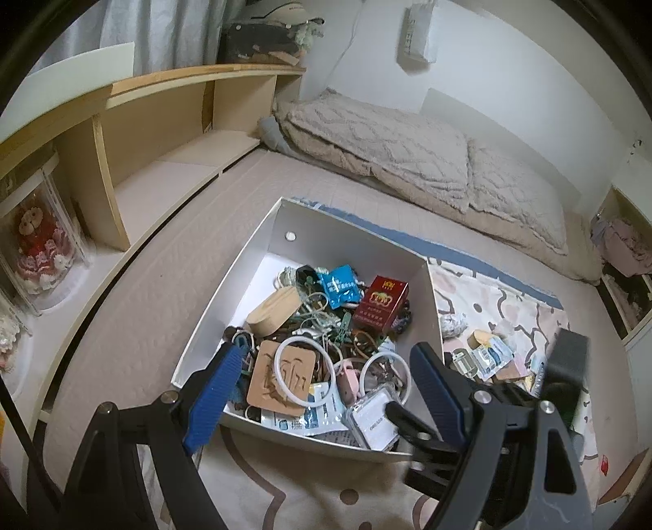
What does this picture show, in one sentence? Two black gripper jaws with blue pads reach toward an open white box full of cables, packets and other small items, with pillows and wooden shelving around it.
Of point column 291, row 150 and the red carton near column 381, row 304, which lies nearer to the camera? red carton near column 381, row 304
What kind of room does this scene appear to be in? A bedroom
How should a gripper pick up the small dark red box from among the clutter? Grip it gently by two opposite sides and lift it straight up so it isn't crushed and doesn't drag nearby cords along.
